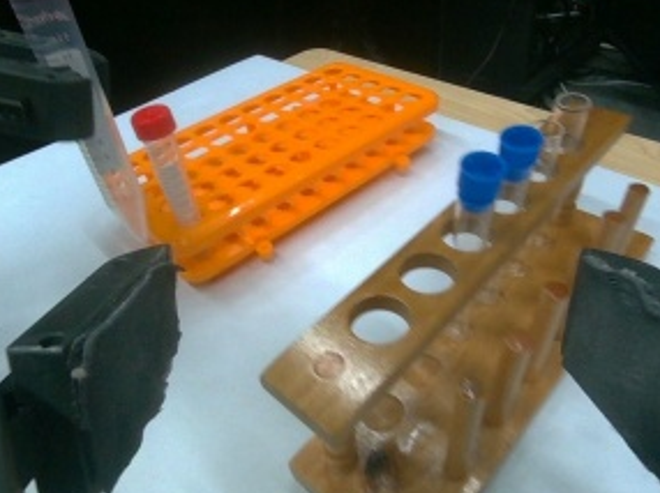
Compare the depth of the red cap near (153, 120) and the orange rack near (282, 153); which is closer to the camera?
That would be the red cap.

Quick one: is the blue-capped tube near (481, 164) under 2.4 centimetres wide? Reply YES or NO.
YES

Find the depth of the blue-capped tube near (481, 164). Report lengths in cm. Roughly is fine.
About 18 centimetres from the camera.

